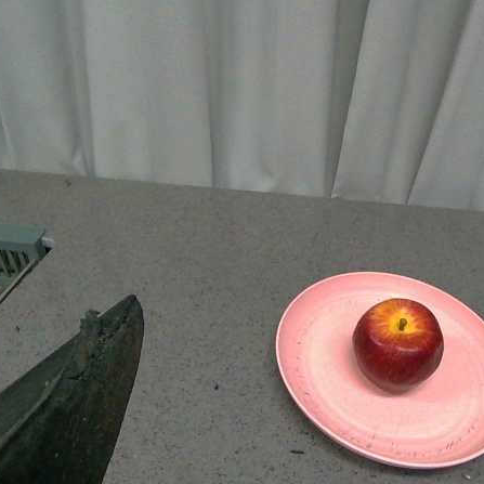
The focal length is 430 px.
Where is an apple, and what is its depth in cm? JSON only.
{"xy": [399, 337], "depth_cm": 37.6}
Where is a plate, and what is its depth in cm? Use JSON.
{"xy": [436, 424], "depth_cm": 38.2}
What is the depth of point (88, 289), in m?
0.519
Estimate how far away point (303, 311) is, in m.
0.474
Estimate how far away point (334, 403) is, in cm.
39.5
